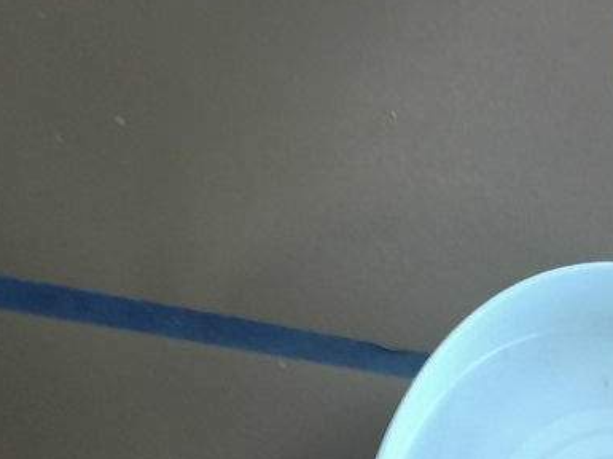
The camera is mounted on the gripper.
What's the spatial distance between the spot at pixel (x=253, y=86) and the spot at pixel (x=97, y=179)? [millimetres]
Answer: 59
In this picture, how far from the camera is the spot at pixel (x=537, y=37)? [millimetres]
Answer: 280
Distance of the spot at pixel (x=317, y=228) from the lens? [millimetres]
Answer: 234
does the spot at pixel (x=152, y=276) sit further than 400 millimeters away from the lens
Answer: no
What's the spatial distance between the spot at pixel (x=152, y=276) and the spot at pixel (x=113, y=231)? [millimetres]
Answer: 18
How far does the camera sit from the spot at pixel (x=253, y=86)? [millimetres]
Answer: 243
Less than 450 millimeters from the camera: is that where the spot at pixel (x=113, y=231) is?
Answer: yes
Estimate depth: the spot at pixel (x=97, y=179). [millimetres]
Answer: 224
